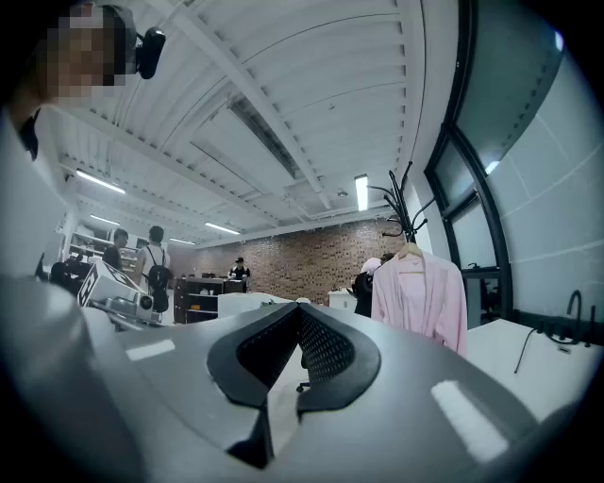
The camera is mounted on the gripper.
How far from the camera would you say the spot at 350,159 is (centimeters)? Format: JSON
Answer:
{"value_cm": 211.0}
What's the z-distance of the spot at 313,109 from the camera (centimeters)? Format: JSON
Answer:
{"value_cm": 132.0}
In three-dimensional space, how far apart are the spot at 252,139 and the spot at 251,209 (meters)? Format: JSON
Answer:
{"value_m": 2.264}
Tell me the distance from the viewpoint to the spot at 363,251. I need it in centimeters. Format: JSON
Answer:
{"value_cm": 329.4}
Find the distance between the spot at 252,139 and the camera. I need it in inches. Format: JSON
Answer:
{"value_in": 53.5}
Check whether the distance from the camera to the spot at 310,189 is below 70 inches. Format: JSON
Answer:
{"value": false}
